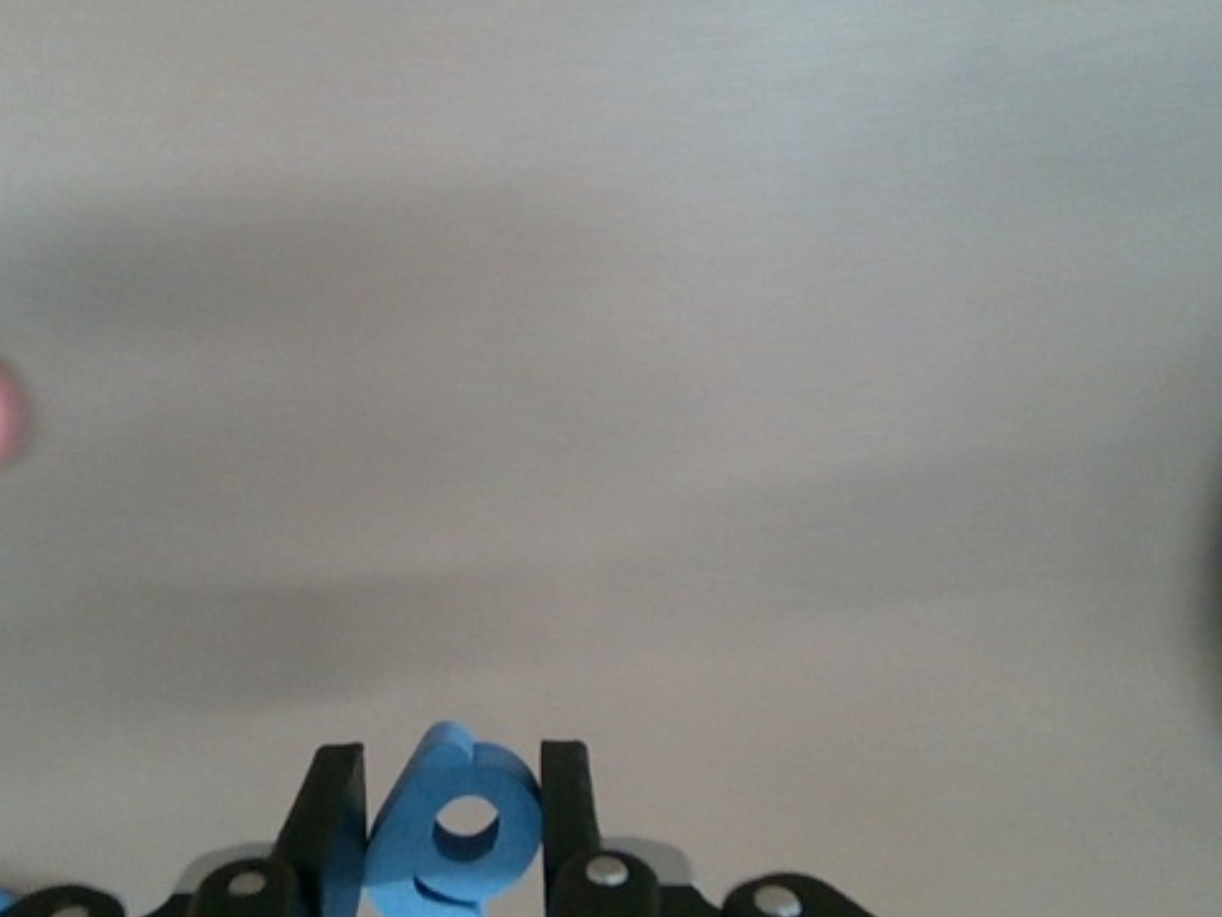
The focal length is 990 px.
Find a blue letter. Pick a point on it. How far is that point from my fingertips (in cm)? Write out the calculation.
Where the fingertips would meet: pixel (449, 796), depth ~ 16.4 cm
Blue letter: pixel (450, 836), depth ~ 15.6 cm
Ahead = object depth - fingertip depth = 15.6 - 16.4 = -0.8 cm
Right of the fingertips ~ 0.1 cm
Down from the fingertips ~ 0.4 cm
Straight-line distance = sqrt(ahead**2 + right**2 + down**2) = sqrt((-0.8)**2 + 0.1**2 + 0.4**2) = 0.9 cm
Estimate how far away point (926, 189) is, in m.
0.225
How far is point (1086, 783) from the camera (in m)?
0.270
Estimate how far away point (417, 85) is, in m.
0.216
